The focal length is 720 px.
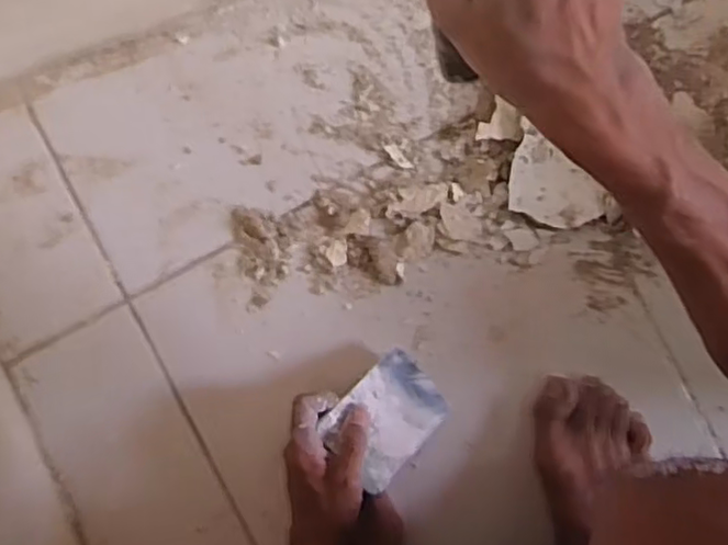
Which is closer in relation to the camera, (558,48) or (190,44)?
(558,48)

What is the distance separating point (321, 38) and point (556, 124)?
364mm

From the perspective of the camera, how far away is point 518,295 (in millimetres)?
625

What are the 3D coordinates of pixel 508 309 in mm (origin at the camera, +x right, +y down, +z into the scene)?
(125, 32, 628)

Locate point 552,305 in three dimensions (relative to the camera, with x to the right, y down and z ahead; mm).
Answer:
(163, 29, 631)

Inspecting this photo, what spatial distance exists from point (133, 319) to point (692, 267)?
0.474 metres

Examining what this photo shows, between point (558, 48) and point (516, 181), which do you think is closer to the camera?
point (558, 48)

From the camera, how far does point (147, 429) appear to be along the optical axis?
2.168ft

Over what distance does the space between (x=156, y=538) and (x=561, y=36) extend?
58.0 centimetres

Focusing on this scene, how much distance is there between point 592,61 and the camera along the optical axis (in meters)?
0.311

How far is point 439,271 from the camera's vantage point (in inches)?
24.81

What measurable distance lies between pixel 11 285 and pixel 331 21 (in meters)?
0.373

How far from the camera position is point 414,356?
63.7 cm

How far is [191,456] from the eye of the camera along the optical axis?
26.03 inches

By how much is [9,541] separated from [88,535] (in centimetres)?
11.3

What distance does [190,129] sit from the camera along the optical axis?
0.639 metres

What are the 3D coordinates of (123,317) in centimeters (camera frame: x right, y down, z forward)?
(-21.8, 4.1, 64.8)

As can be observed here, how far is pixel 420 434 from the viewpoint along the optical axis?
2.045 feet

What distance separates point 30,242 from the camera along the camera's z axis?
0.647 m

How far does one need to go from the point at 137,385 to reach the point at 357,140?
0.975ft

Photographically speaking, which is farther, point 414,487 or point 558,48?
point 414,487
